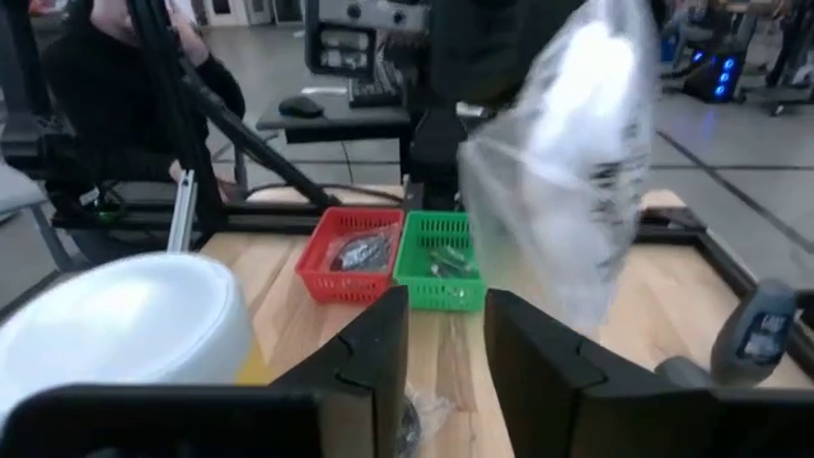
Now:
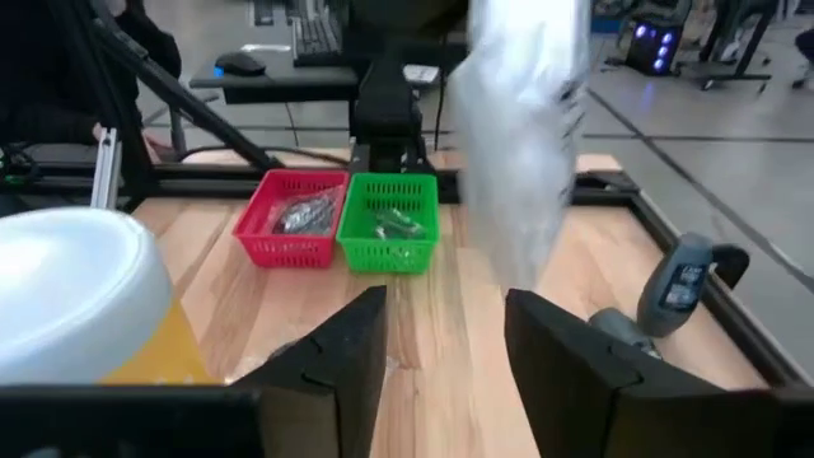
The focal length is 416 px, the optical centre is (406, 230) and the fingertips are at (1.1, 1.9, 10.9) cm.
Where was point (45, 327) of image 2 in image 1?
[151, 366]
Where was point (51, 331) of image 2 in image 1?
[156, 369]
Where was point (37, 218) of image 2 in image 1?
[139, 262]
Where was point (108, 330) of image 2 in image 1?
[202, 370]
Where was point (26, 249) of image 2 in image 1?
[130, 291]
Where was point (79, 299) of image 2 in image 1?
[178, 339]
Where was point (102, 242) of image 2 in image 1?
[195, 287]
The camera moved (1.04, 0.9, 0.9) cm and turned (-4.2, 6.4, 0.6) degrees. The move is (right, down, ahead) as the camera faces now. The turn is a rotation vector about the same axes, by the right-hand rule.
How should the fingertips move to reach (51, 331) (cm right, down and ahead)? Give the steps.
In image 1: (156, 369)
Lens distortion: small
Without the rotation = (156, 369) rotated by (4.2, -6.4, -0.6) degrees = (96, 348)
Shift in x = 96 - 51 = 45 px
Pixels from centre = 96 - 406 = -310 px
Depth = (focal length * move right - pixels from centre * move ahead) / shift = (416 * 1.04 - (-310) * 0.9) / 45 = (432.64 - (-279)) / 45 = 711.64 / 45 = 15.8 cm
Right of the camera: about -13.7 cm
Down from the camera: about 3.9 cm
Offset = (right, down, depth) - fingertips = (-13.7, 3.9, 15.8) - (1.1, 1.9, 10.9) = (-14.8, 2.0, 4.9) cm
Between the fingers? no
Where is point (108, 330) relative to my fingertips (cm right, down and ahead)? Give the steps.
In image 1: (202, 370)
Lens distortion: small
Without the rotation = (202, 370) rotated by (4.2, -6.4, -0.6) degrees = (148, 347)
Shift in x = 148 - 108 = 40 px
Pixels from centre = 148 - 406 = -258 px
Depth = (focal length * move right - pixels from centre * move ahead) / shift = (416 * 1.04 - (-258) * 0.9) / 40 = (432.64 - (-232.2)) / 40 = 664.84 / 40 = 16.6 cm
Right of the camera: about -12.1 cm
Down from the camera: about 4.0 cm
Offset = (right, down, depth) - fingertips = (-12.1, 4.0, 16.6) - (1.1, 1.9, 10.9) = (-13.2, 2.1, 5.7) cm
Between the fingers? no
